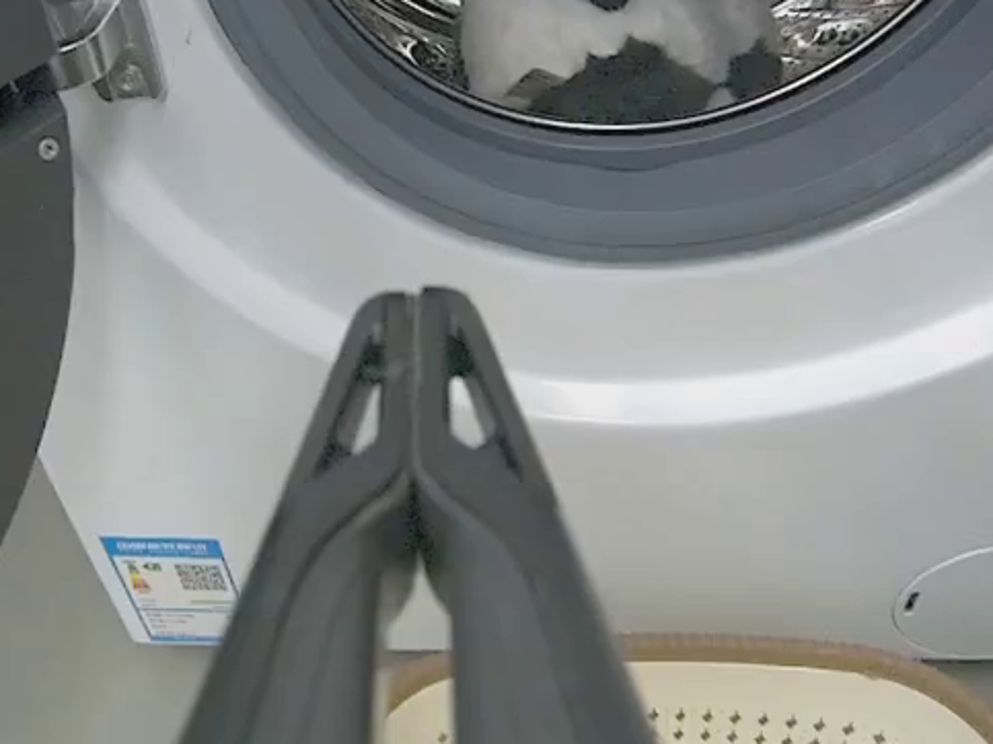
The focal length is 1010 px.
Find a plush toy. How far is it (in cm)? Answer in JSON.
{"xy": [609, 40], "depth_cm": 52.0}
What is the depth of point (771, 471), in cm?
47.5
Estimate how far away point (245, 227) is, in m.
0.441
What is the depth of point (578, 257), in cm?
43.6
